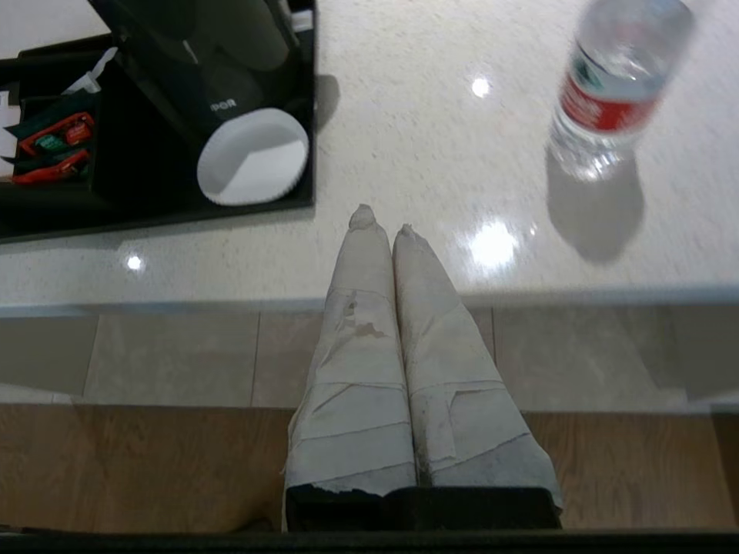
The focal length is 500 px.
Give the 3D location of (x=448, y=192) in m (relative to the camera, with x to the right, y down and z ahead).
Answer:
(0.064, -0.069, 0.409)

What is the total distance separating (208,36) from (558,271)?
1.058ft

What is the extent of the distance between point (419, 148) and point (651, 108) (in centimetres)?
17.5

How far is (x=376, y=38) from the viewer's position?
480 millimetres

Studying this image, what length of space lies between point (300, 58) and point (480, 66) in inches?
6.56

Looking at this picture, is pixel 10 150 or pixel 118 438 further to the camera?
pixel 118 438

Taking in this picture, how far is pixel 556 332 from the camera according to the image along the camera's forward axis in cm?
120.6

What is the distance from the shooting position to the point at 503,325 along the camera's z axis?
4.027 feet

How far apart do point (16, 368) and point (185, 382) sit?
405 millimetres

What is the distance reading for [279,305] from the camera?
419 millimetres

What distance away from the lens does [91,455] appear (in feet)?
4.34

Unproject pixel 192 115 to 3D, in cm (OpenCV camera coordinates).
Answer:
(-16.3, -15.0, 44.8)

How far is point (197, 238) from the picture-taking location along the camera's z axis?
44.0cm

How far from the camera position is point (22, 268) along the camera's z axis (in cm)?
46.3

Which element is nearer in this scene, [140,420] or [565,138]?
[565,138]

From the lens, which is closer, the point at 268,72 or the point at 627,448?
the point at 268,72

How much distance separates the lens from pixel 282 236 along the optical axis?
42.4cm

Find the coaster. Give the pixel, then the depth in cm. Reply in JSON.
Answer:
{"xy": [253, 156], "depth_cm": 44.5}

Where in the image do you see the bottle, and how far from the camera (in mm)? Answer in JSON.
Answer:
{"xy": [611, 85], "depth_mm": 292}
